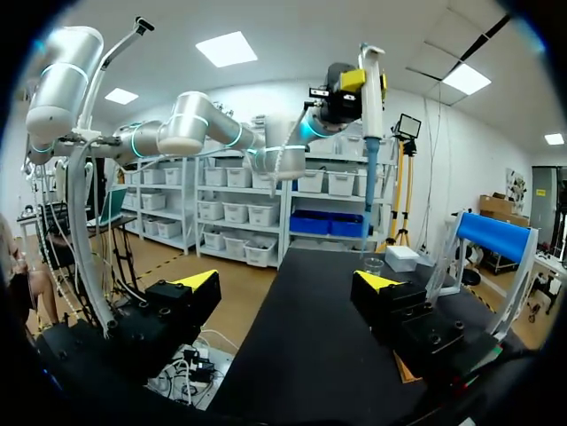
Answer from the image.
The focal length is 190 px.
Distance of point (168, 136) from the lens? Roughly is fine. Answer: About 16 in from the camera.
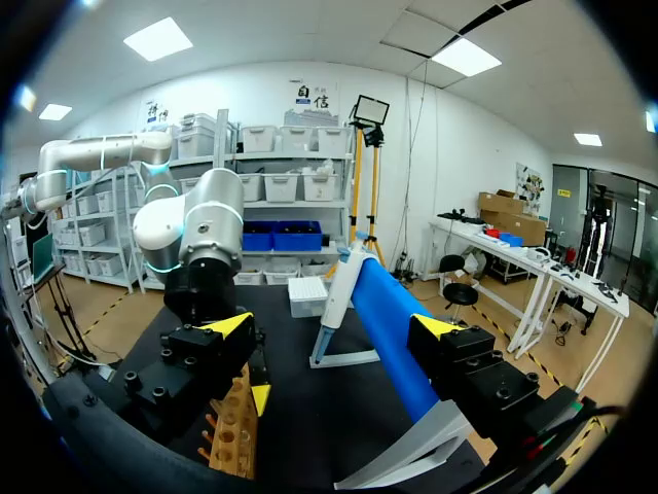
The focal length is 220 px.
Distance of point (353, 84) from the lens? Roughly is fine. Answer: About 81 in from the camera.
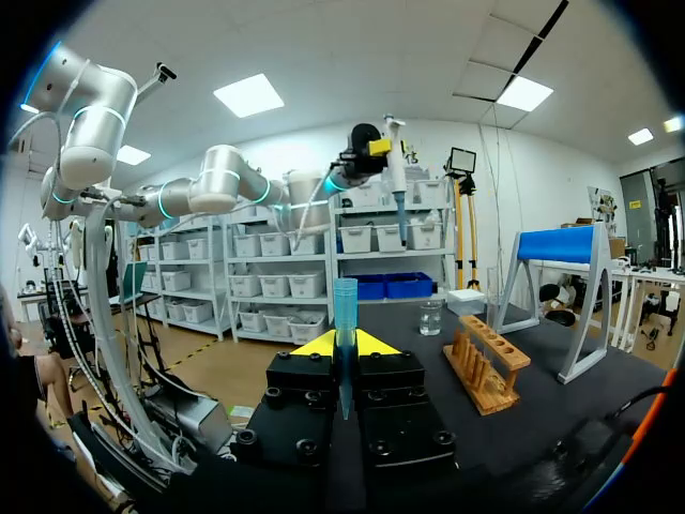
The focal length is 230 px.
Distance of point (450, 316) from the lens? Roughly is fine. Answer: About 27 in from the camera.
